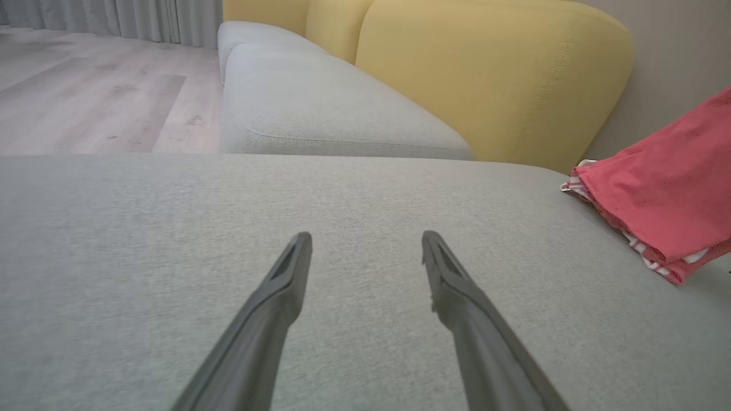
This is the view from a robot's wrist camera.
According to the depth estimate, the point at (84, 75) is 1472 millimeters from the camera.
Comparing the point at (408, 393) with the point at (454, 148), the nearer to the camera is the point at (408, 393).
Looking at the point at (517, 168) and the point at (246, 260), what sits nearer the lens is the point at (246, 260).
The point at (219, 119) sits 1331 millimeters from the camera.
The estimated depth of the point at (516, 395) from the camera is 52 millimeters.
